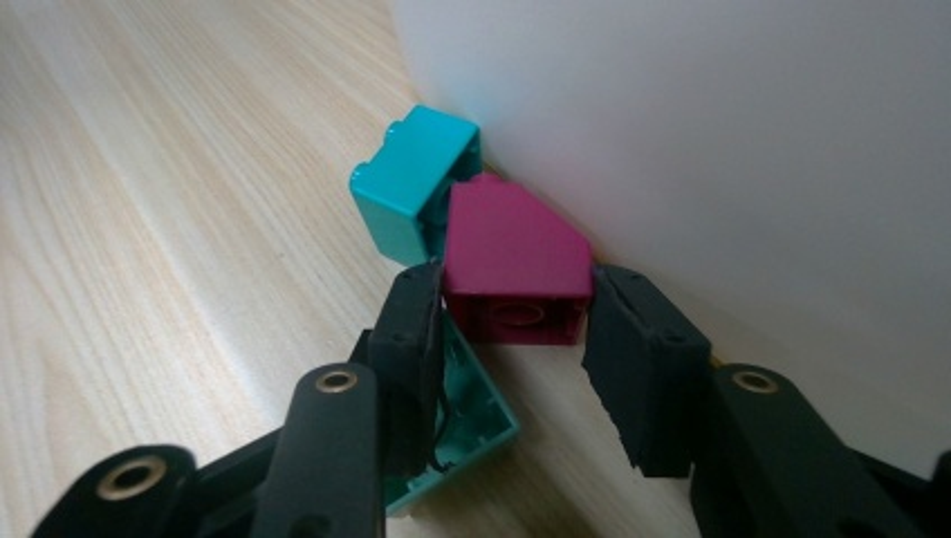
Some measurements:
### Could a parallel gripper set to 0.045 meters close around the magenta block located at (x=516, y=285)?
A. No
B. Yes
B

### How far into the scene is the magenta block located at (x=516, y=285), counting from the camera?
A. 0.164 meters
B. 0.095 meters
B

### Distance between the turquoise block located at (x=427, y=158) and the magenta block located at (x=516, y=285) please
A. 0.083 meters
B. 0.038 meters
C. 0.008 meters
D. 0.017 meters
B

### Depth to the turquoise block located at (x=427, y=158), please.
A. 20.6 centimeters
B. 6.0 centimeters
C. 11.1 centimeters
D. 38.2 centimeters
C

